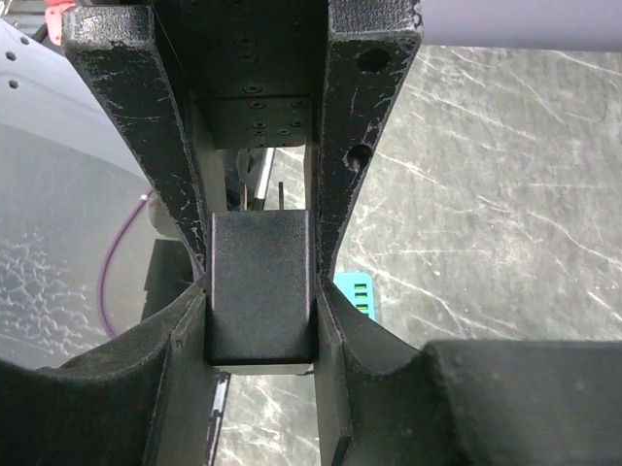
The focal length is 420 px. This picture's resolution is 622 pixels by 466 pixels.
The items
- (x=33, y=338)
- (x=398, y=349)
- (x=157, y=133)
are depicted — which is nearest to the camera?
(x=398, y=349)

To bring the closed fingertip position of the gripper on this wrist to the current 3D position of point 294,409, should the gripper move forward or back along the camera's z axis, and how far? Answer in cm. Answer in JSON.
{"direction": "forward", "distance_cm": 30.2}

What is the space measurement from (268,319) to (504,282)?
0.42 metres

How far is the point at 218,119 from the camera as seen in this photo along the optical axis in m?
0.15

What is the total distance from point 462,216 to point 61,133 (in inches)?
16.32

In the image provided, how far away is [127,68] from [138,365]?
0.220ft

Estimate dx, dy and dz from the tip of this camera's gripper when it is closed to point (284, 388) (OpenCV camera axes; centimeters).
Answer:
(-1.4, 15.1, 30.9)

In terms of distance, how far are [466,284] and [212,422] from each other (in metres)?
0.32

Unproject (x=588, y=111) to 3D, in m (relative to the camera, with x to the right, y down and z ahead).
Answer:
(0.334, -0.147, 0.526)

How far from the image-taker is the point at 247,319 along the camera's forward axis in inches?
4.48

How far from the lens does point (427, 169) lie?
20.48 inches

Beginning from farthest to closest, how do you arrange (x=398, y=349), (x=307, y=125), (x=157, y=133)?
(x=307, y=125) → (x=157, y=133) → (x=398, y=349)

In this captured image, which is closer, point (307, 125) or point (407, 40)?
point (407, 40)

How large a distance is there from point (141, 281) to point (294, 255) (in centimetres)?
43.7

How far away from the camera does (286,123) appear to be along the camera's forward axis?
0.520 ft

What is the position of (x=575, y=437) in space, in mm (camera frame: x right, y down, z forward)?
(19, 14, 31)

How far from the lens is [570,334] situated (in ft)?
1.48

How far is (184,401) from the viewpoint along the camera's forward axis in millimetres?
89

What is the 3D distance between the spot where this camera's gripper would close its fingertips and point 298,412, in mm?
347

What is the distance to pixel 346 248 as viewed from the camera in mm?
499

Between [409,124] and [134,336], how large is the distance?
0.51 metres

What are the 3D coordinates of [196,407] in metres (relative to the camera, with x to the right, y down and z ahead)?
(-0.028, 0.043, 0.102)

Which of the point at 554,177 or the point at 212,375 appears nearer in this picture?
the point at 212,375

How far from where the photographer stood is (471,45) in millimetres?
573

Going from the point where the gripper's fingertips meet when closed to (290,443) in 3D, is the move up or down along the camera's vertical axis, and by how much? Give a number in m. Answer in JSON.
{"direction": "down", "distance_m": 0.203}

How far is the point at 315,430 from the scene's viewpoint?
0.44m

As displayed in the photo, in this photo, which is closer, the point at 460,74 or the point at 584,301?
the point at 584,301
